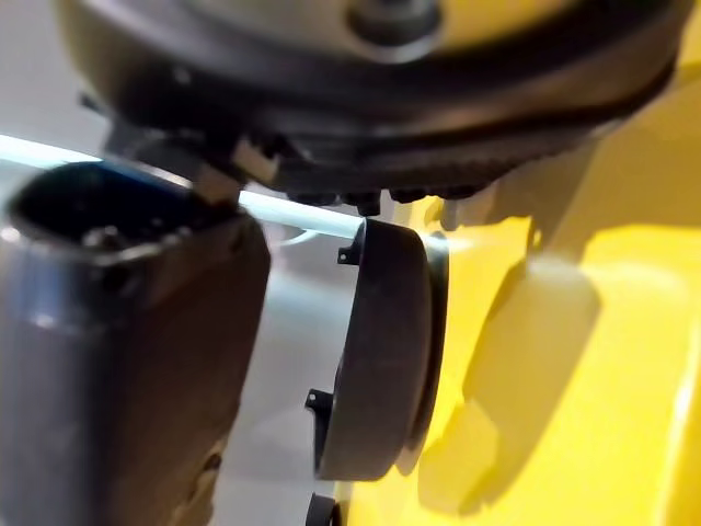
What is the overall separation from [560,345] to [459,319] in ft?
0.18

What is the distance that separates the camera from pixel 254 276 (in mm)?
63

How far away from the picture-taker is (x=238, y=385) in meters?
0.07

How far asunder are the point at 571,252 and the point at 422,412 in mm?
90

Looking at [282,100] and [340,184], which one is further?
[340,184]

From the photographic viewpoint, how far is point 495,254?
4.60 inches

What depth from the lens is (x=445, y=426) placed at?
12.9 centimetres

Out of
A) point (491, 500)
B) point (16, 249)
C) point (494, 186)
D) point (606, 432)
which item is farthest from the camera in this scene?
point (494, 186)

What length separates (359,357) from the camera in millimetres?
127

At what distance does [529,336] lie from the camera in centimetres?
9.0

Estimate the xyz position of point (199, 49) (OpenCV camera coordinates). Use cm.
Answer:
(-2.1, -2.9, 4.4)

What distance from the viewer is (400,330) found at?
0.430 ft

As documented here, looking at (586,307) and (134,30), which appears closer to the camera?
(134,30)

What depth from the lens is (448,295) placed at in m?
0.15

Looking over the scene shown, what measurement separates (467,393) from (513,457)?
0.100 ft

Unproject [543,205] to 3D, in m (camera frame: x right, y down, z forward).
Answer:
(0.054, -0.019, 0.096)

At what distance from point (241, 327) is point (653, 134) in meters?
0.09

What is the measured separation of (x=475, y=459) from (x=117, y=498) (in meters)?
0.10

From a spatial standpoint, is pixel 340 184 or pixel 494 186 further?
pixel 494 186

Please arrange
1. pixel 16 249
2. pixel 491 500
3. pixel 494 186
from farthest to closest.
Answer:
1. pixel 494 186
2. pixel 491 500
3. pixel 16 249

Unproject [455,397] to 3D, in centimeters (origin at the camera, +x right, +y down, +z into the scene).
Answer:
(3.7, 4.8, 12.5)

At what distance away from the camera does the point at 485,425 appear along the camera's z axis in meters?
0.10
